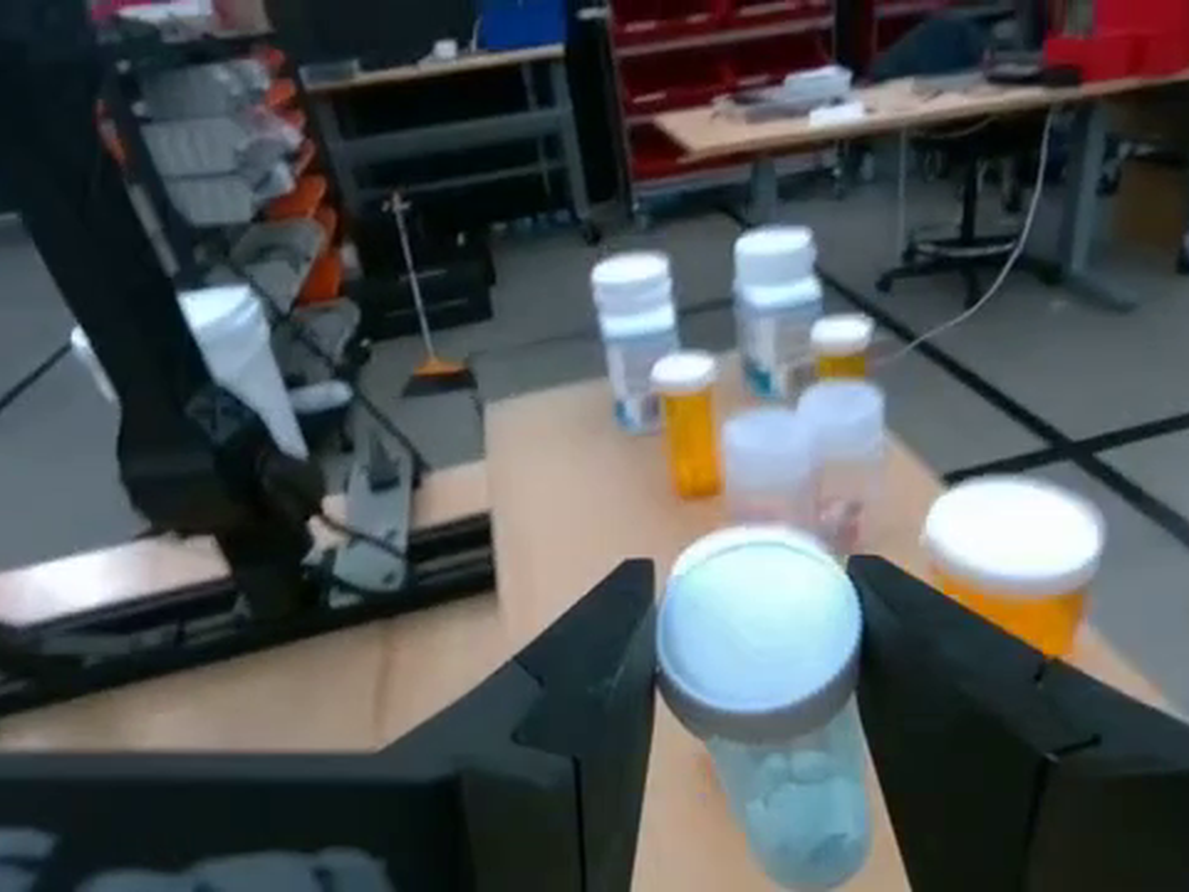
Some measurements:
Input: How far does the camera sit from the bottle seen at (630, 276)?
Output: Roughly 39.2 cm.
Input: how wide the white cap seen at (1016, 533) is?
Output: About 4.5 cm, judging by the image.
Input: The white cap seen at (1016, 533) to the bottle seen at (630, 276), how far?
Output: Close to 23.6 cm.
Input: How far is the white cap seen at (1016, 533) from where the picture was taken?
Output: Approximately 21.4 cm.
